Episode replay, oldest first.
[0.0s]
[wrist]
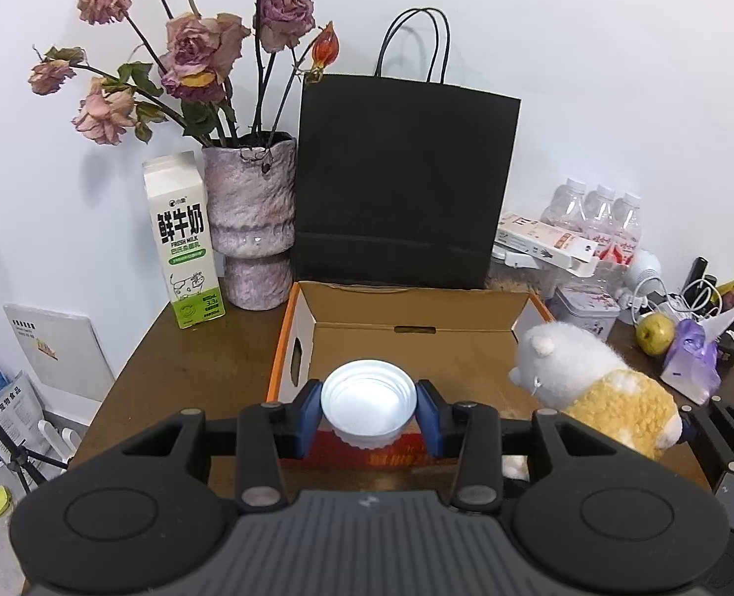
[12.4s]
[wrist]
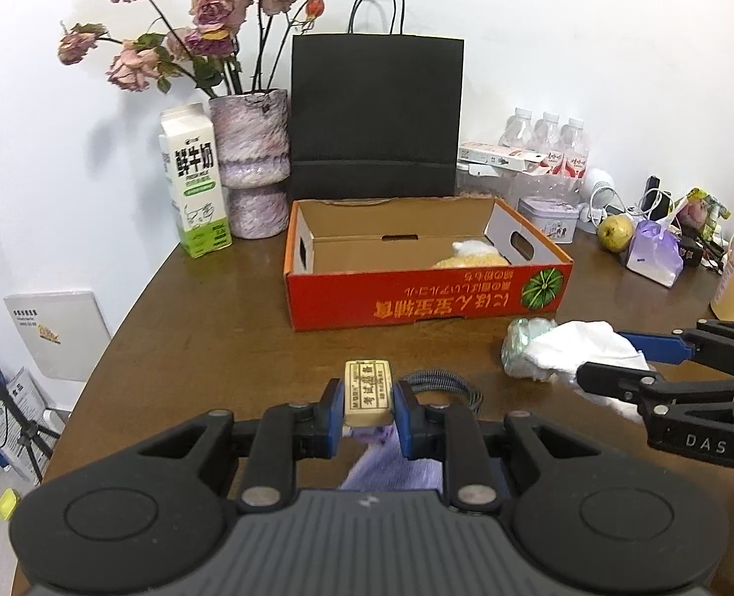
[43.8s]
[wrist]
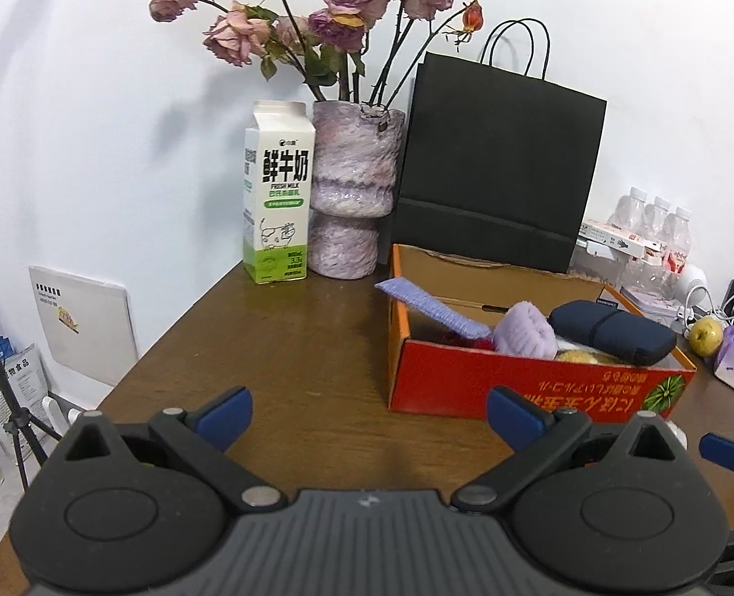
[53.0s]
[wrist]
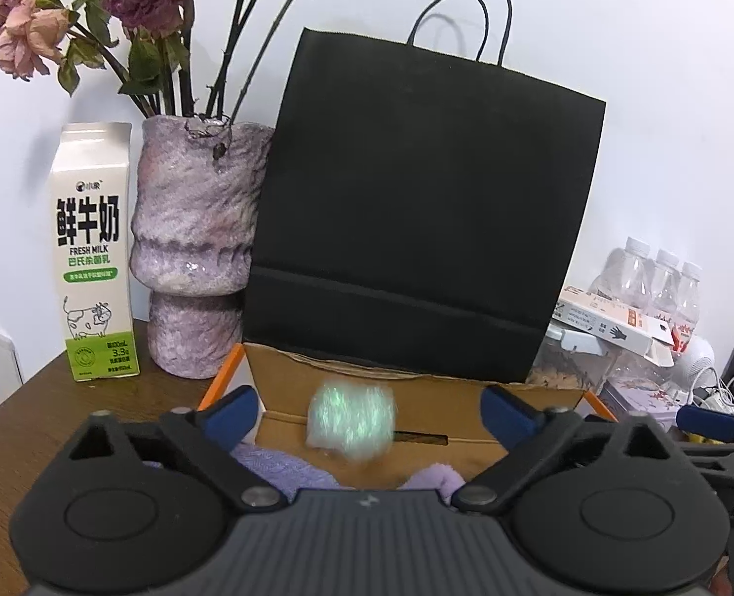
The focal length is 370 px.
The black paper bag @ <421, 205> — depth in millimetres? Close to 265 mm.
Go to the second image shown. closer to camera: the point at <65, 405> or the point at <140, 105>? The point at <140, 105>, I think.
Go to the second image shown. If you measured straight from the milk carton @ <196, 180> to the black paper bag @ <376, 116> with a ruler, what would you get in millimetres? 281 mm or so.
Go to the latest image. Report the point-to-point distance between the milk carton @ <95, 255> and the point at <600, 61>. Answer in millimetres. Roughly 558 mm.
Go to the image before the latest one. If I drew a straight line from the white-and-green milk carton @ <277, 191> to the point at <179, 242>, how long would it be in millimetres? Approximately 336 mm.
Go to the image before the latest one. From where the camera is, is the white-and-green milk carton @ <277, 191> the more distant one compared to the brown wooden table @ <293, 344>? Yes.
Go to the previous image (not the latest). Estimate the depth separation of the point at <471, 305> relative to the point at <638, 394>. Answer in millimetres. Around 211 mm, I think.
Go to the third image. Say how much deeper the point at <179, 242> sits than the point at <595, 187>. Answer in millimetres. Roughly 124 mm farther from the camera.
